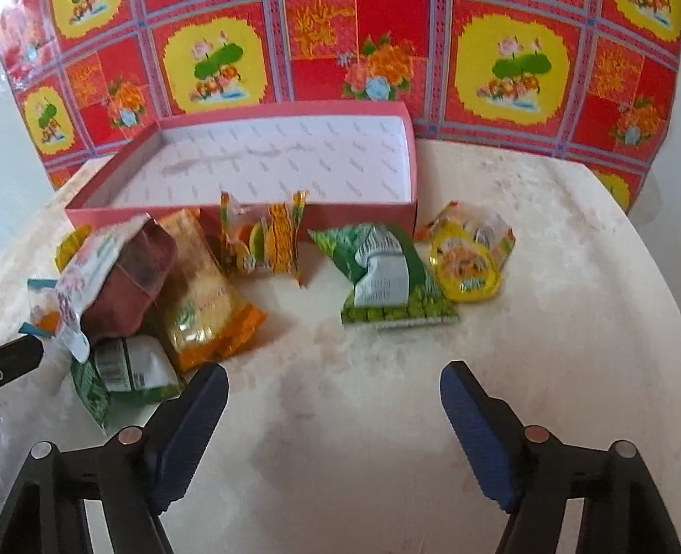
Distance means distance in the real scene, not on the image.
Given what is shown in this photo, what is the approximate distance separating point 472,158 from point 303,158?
0.152 meters

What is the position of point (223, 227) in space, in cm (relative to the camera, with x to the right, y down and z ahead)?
(-6.5, -2.8, 17.9)

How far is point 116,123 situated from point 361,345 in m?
0.402

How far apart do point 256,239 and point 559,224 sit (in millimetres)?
209

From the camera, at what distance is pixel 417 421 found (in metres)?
0.133

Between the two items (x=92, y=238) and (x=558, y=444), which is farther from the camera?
(x=92, y=238)

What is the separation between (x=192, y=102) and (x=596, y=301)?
40.4 centimetres

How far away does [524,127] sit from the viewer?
0.286 meters

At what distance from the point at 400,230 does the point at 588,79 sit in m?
0.279

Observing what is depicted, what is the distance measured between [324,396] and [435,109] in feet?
0.921

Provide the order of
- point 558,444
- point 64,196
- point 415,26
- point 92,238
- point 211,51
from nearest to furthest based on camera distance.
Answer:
1. point 558,444
2. point 92,238
3. point 415,26
4. point 211,51
5. point 64,196

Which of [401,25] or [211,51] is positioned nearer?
[401,25]

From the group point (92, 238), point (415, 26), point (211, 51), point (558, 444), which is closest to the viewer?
point (558, 444)

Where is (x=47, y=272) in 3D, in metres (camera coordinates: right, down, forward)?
(-0.248, -0.003, 0.208)

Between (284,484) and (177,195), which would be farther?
(177,195)

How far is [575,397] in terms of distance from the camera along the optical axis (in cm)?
13.0

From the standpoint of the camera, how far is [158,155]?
0.319 m

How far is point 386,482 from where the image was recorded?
0.382 ft

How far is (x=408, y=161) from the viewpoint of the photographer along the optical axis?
26.5 cm

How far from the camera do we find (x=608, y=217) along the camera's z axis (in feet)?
0.708

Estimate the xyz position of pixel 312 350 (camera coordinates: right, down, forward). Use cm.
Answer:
(-1.3, 3.5, 16.0)

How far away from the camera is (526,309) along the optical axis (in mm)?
167

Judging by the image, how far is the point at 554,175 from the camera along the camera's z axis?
263 mm
